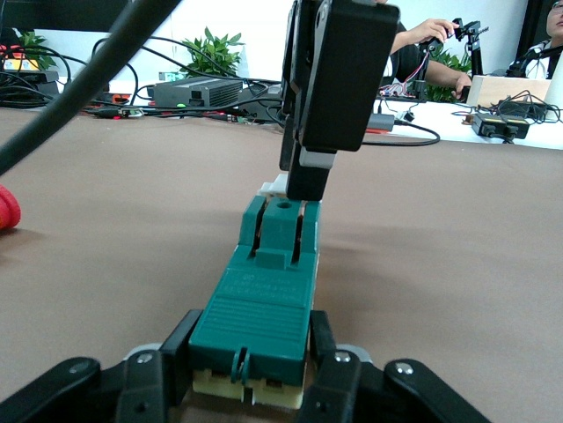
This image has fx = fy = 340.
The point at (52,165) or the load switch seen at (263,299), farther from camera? The point at (52,165) is further away.
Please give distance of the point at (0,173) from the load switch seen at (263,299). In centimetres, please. Roughly 11.6 centimetres in a straight line.
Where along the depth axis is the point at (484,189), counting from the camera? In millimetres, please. Close to 374 millimetres.
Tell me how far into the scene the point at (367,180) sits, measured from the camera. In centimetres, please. That's 38.2 centimetres.
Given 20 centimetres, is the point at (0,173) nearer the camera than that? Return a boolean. True
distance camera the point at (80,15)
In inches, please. Approximately 28.9 inches.
